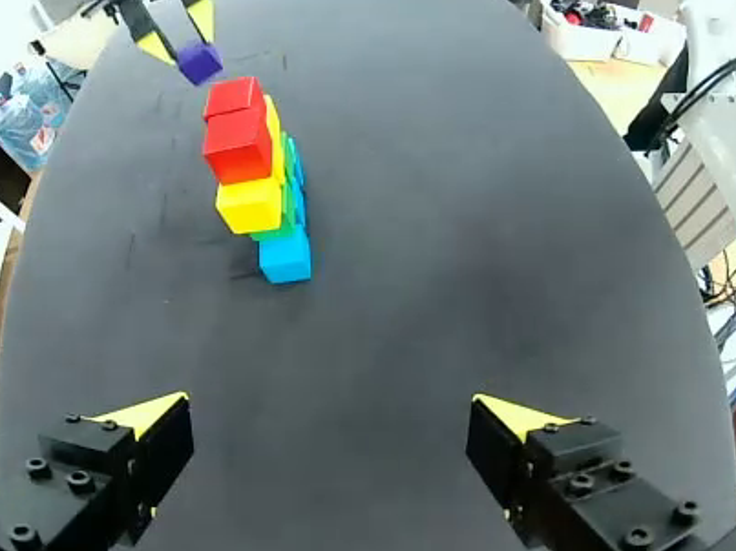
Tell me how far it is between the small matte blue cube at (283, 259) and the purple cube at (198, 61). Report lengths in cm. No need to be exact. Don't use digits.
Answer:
Nineteen centimetres.
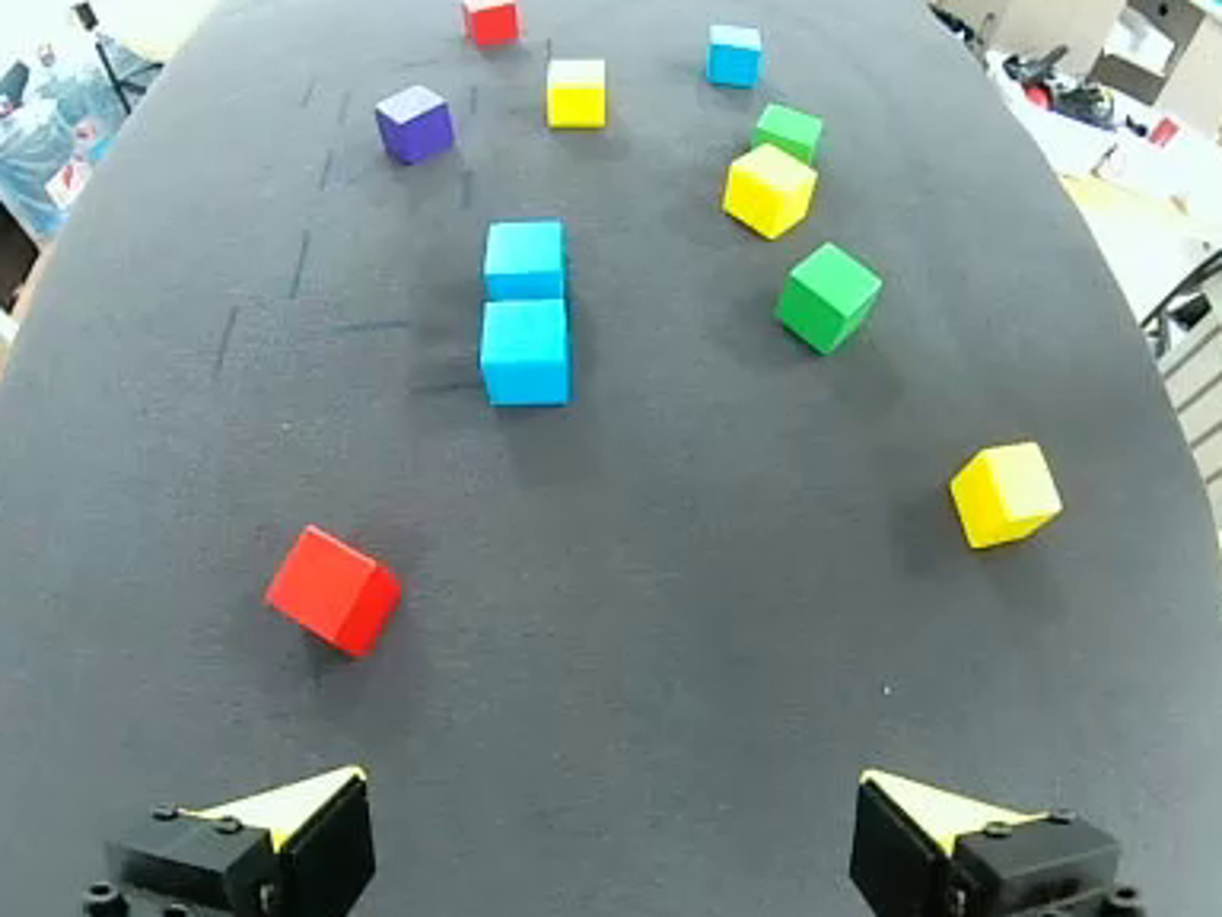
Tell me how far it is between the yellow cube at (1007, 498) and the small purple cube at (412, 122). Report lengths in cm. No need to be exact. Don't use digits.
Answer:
Thirty-three centimetres.
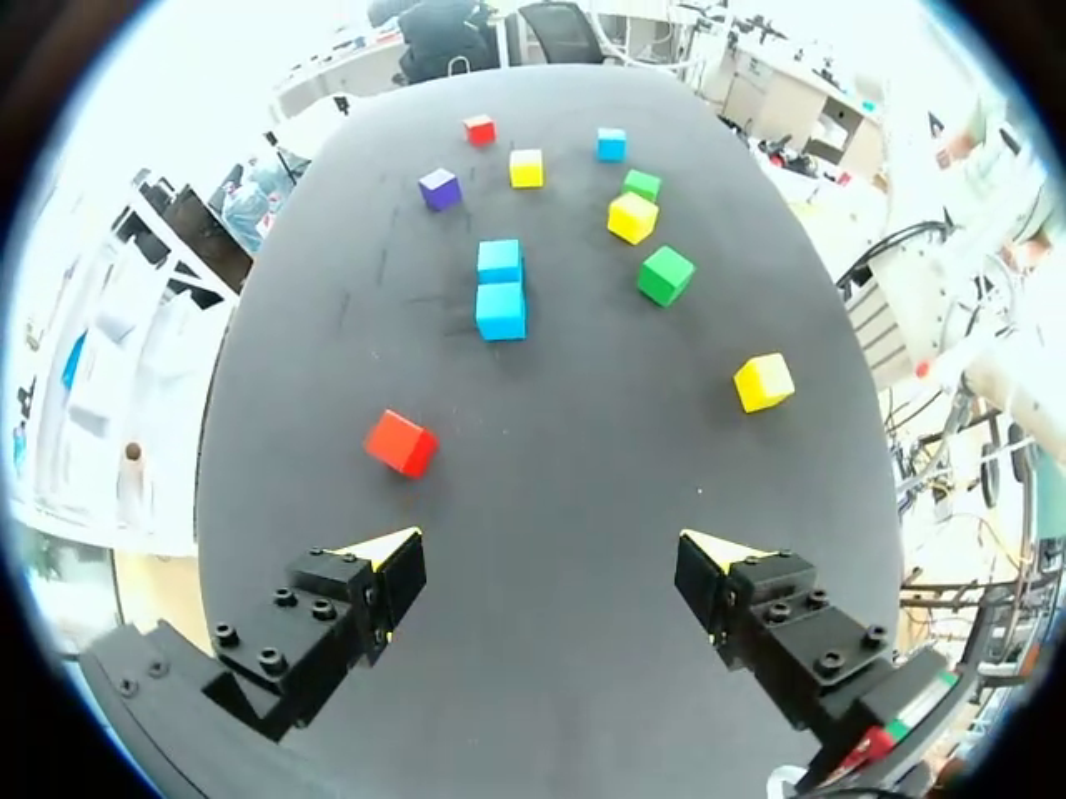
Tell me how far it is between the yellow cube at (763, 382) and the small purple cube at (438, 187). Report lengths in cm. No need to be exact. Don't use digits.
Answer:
Thirty-two centimetres.
